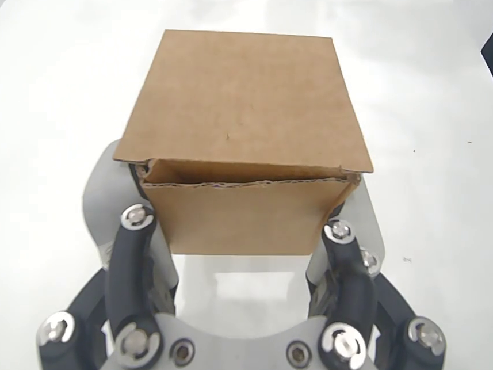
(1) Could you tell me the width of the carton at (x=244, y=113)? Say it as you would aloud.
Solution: eight centimetres
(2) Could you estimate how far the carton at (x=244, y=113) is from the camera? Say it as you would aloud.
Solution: ten centimetres
